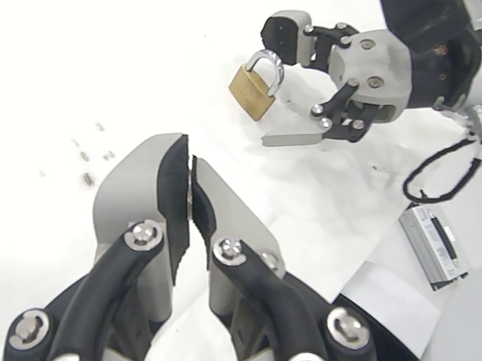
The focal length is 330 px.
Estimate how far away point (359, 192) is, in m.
0.31
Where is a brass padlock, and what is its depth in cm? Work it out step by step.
Position in the image: (248, 87)
Edge pixels: (243, 65), (274, 96)
Size in the image = √((274 - 243)² + (96 - 65)²) = 44 px
True size ≈ 4.0 cm
Depth = focal length · true size / size in the image = 330 · 4.0 / 44 = 30.0 cm
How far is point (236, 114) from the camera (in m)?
0.31
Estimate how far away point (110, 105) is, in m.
0.27
